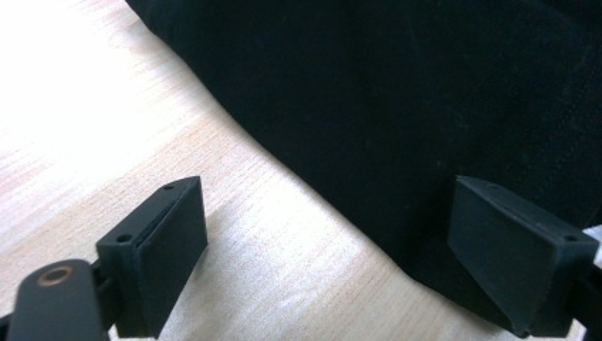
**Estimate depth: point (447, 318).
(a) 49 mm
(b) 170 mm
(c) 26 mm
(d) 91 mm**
(d) 91 mm

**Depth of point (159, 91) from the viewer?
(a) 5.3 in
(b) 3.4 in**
(a) 5.3 in

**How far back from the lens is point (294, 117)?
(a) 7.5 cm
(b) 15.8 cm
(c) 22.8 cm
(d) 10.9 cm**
(d) 10.9 cm

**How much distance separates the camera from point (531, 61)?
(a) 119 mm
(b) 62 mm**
(a) 119 mm

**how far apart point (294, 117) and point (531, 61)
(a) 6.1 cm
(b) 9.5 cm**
(b) 9.5 cm

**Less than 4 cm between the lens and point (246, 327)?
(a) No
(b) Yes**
(a) No

